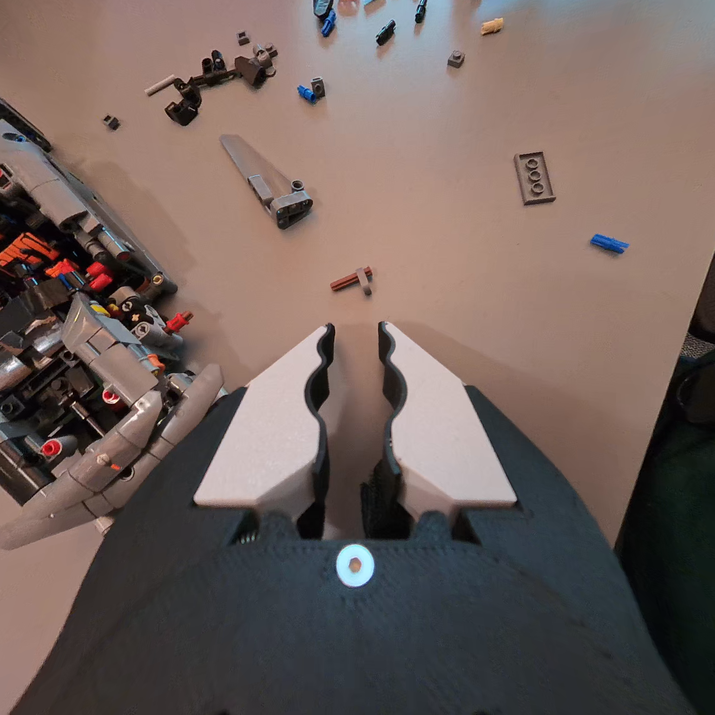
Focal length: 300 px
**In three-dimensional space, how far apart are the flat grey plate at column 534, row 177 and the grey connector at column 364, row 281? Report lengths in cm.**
11.4 cm.

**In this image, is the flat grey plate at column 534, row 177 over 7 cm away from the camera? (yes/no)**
Yes.

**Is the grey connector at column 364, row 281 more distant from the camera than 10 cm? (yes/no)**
Yes.

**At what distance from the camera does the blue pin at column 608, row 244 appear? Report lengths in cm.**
15.2 cm.

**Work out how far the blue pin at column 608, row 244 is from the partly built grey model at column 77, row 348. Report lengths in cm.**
24.9 cm.

